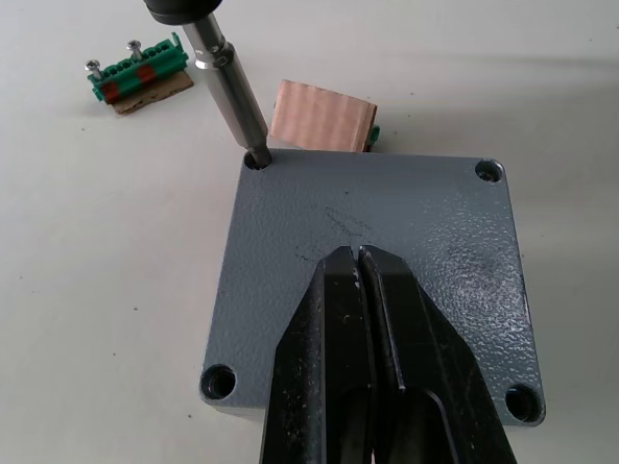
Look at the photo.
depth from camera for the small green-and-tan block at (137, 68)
20.2 centimeters
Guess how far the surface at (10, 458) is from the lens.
13.8 centimeters
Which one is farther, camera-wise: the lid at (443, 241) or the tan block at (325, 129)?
the tan block
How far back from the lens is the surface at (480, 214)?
11.1 centimeters
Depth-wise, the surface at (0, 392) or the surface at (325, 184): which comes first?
the surface at (325, 184)
